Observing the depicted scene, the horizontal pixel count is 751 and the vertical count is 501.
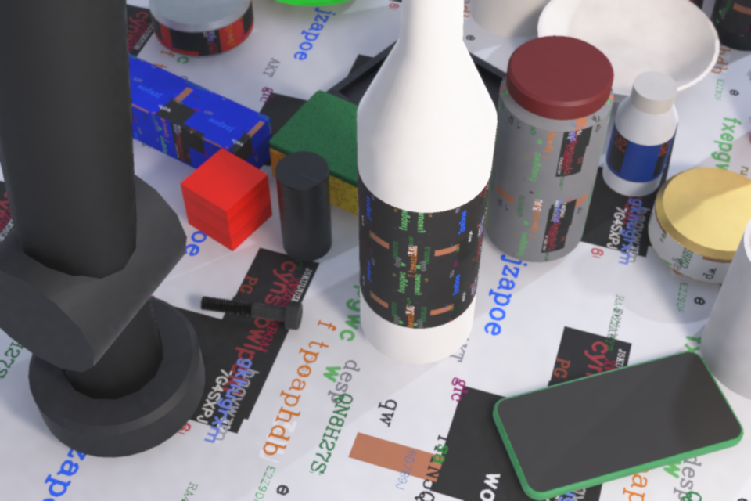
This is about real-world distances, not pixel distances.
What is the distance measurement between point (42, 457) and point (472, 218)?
0.990 feet

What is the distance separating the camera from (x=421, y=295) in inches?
25.27

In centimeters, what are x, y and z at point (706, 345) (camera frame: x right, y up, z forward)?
(21.6, -6.2, 69.7)

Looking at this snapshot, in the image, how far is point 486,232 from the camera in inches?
30.00

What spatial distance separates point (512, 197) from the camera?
2.317 feet

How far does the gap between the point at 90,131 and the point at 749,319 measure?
39.9cm

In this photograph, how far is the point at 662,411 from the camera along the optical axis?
0.668 meters

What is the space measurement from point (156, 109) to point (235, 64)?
0.114 meters

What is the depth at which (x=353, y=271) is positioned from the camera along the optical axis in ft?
2.456

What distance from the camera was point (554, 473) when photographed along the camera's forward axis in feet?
2.101

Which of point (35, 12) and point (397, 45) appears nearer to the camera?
point (35, 12)

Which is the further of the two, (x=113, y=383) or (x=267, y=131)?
(x=267, y=131)

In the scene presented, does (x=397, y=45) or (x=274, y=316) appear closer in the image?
(x=397, y=45)

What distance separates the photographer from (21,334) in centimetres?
58.6

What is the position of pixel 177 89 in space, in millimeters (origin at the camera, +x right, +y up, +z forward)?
(-149, 121, 808)

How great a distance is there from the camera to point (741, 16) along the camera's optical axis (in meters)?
0.874

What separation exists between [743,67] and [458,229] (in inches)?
16.01
